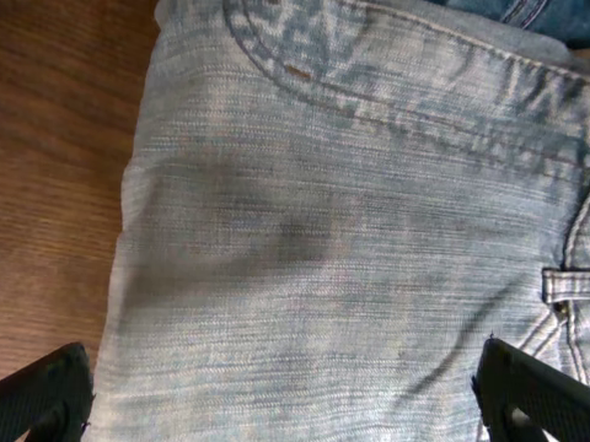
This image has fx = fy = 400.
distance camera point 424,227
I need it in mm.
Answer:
133 millimeters
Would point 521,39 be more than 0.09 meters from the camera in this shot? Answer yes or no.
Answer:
yes
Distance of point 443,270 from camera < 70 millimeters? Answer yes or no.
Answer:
no
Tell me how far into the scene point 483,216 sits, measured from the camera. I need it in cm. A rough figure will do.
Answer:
14 centimeters
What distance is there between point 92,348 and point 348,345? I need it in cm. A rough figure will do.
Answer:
9 centimeters
